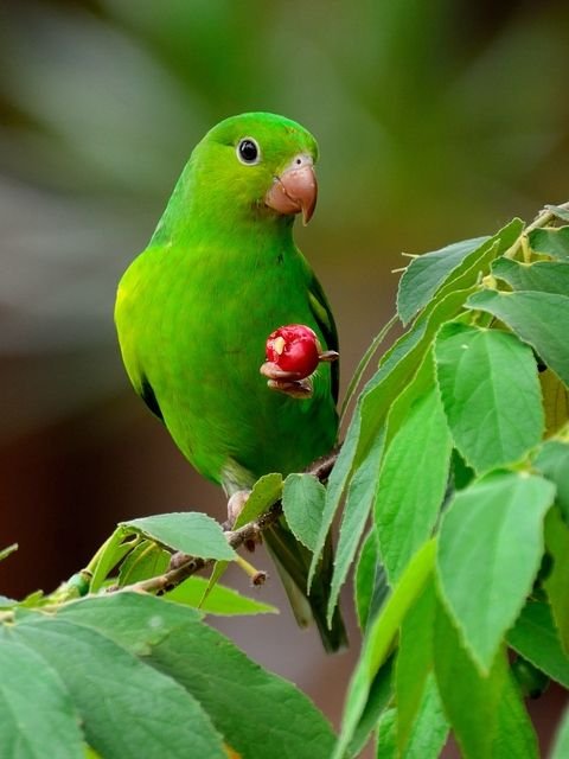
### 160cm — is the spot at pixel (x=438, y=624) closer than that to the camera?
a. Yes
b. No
a

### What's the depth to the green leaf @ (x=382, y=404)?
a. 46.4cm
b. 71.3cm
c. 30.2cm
b

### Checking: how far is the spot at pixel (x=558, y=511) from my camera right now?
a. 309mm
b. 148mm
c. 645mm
c

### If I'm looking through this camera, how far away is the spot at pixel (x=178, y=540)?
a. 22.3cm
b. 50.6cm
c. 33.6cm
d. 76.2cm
d

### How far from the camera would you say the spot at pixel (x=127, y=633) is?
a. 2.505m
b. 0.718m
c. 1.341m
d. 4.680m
b

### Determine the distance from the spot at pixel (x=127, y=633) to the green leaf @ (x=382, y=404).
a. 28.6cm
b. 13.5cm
b

